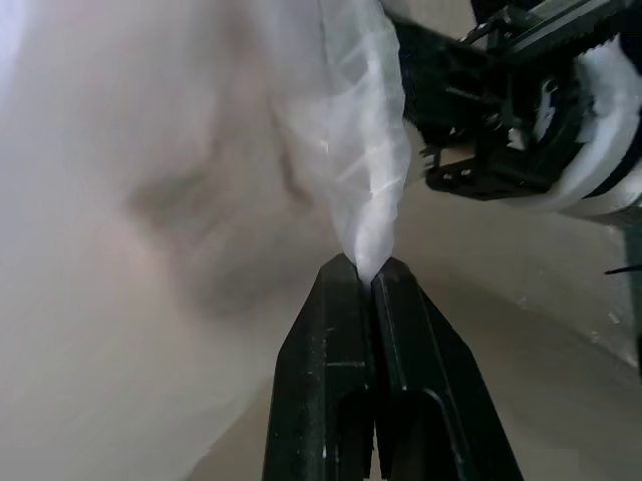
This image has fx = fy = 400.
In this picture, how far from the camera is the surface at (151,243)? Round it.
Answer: 15 cm.
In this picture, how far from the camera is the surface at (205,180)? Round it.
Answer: 17 cm.
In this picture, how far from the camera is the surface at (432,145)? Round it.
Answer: 13 cm.
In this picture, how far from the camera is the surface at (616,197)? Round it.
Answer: 13 cm.
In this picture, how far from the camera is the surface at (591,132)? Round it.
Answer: 12 cm.
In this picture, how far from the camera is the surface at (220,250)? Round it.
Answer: 16 cm.
